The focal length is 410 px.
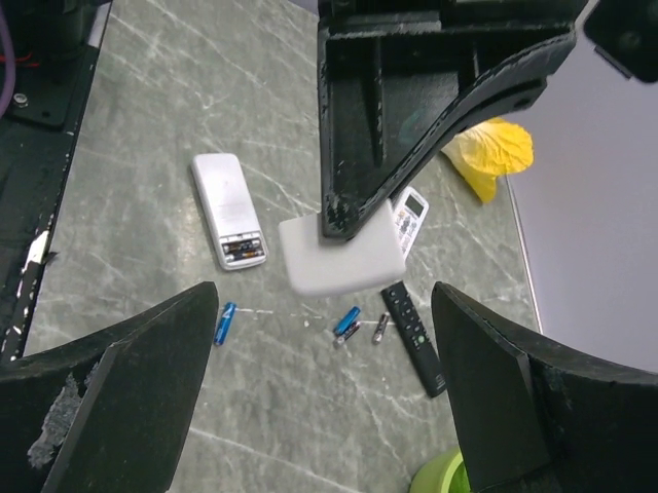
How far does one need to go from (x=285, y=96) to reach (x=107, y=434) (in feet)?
1.785

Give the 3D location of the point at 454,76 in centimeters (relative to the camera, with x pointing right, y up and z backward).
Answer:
(4.9, 6.9, -16.6)

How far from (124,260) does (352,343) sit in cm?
26.4

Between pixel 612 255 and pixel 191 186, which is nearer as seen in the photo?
pixel 191 186

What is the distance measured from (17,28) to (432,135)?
40.9cm

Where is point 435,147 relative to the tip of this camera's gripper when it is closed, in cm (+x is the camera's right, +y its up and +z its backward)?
(4.8, 6.1, -2.6)

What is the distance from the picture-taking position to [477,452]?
10.1 centimetres

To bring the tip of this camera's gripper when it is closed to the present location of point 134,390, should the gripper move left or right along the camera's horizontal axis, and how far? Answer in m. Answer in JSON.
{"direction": "left", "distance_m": 0.041}

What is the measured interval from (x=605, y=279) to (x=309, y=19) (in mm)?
641

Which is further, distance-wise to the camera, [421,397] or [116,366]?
[421,397]

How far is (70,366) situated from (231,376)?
0.344 metres

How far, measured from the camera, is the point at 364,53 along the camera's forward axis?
0.163 m

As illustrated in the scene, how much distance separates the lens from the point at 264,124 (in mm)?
528

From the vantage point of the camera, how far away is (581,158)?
71.7 centimetres

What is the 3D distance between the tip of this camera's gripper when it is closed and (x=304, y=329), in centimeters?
32.0

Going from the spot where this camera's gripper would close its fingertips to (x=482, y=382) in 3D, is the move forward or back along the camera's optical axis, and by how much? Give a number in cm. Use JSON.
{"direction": "back", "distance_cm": 5.2}

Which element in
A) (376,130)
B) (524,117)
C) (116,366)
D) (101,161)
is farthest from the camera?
(524,117)

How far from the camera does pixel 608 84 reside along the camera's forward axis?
2.280ft

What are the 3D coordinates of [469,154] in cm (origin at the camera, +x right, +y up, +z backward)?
(22.3, 15.1, -67.8)

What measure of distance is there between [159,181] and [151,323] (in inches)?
14.27

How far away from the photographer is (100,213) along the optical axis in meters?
0.384

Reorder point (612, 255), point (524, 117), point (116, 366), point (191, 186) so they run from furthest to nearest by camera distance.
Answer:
point (524, 117)
point (612, 255)
point (191, 186)
point (116, 366)

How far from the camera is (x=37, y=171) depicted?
0.365m

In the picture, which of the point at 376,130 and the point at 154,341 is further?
the point at 376,130

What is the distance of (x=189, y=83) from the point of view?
48.8cm

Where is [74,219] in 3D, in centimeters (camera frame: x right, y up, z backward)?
(-24.2, 2.3, -37.0)

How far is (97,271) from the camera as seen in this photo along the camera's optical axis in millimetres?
365
